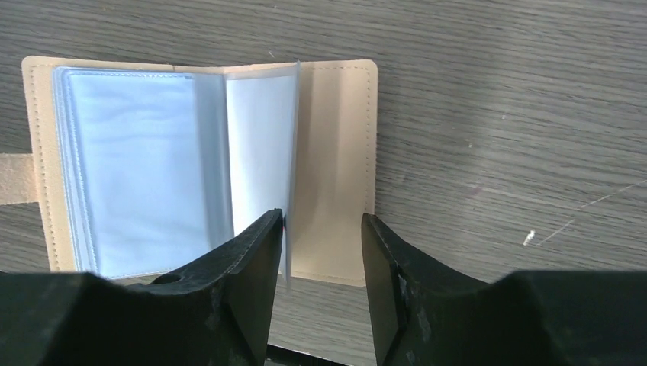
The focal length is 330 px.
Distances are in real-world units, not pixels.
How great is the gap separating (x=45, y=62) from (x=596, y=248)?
0.265 metres

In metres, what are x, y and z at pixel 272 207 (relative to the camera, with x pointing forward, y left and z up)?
(0.168, 0.027, -0.012)

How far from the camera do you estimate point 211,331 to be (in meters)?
0.061

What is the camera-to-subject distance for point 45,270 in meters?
0.210

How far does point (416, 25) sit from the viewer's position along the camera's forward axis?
0.149 metres

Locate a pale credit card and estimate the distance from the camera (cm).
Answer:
(255,146), 16.5 cm

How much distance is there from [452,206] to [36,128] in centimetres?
19.5

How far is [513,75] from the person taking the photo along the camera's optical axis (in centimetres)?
14.7

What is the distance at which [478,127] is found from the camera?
6.04 inches

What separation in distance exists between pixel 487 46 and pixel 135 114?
6.39 inches

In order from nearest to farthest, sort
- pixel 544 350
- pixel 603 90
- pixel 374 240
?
pixel 544 350 → pixel 374 240 → pixel 603 90

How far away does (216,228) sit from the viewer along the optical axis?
0.170m

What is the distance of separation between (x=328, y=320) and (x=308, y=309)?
0.042ft

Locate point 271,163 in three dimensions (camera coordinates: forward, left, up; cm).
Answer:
(16.5, 2.7, 1.0)

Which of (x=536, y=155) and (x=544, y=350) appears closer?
(x=544, y=350)

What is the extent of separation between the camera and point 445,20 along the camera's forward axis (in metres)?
0.147

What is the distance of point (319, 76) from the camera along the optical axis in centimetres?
15.6

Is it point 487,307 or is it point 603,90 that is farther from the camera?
point 603,90
